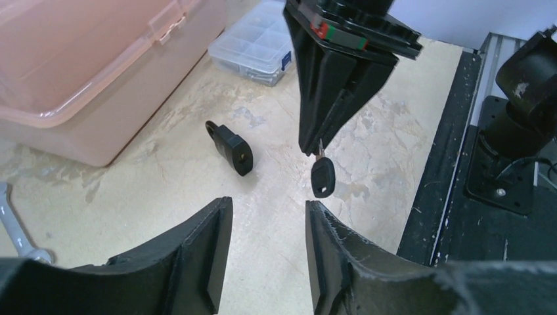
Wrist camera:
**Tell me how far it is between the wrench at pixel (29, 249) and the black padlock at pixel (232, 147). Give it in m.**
0.26m.

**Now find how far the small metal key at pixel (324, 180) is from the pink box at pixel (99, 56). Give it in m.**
0.31m.

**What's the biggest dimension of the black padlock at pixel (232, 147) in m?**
0.09m.

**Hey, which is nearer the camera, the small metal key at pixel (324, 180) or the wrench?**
The small metal key.

